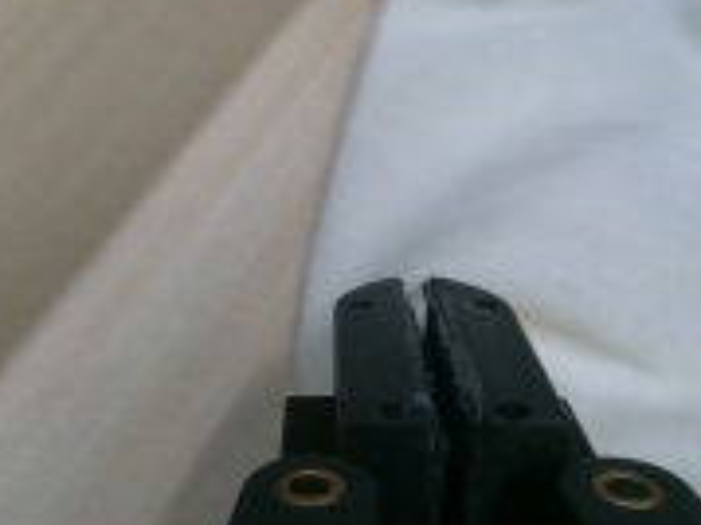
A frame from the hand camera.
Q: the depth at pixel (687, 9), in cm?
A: 14.8
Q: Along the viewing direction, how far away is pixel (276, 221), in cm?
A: 12.8
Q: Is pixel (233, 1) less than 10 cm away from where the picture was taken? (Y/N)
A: N.
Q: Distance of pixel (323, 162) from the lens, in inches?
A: 5.2
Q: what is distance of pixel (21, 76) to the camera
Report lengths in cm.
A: 13.6
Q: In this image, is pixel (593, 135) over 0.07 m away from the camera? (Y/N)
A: Y.
